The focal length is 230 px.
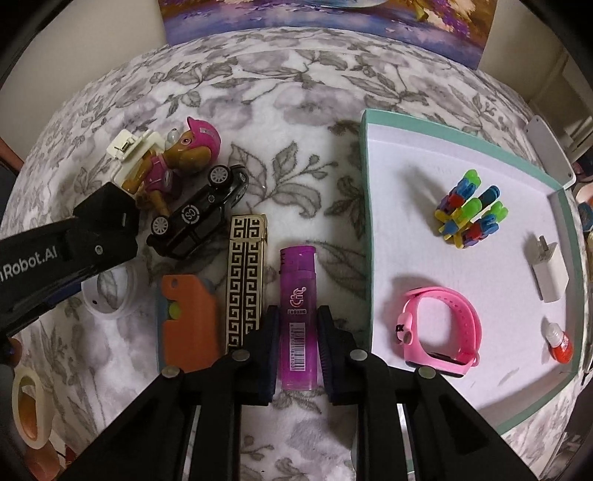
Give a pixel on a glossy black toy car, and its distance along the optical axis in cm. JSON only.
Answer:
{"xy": [200, 215], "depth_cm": 11.5}

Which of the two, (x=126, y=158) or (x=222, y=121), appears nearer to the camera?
(x=126, y=158)

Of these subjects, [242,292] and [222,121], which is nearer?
[242,292]

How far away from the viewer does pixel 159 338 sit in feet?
0.353

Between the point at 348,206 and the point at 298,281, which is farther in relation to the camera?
the point at 348,206

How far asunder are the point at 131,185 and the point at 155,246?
54 mm

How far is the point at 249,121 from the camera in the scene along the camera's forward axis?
165 millimetres

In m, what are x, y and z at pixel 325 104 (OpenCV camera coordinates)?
(0.026, -0.132, 0.166)

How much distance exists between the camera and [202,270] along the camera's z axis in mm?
135

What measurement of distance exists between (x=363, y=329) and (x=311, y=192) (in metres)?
0.092

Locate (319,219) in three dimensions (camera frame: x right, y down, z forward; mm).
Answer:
(15, -22, 141)

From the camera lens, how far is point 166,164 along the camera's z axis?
0.420 feet

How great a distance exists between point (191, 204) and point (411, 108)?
0.213m

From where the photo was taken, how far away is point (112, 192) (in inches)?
4.50

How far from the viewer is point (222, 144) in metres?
0.160

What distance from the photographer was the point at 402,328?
10.7 centimetres

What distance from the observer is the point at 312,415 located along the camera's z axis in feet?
0.363

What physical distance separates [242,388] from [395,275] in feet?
0.344

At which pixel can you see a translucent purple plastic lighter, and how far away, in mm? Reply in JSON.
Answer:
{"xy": [298, 318], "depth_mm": 116}
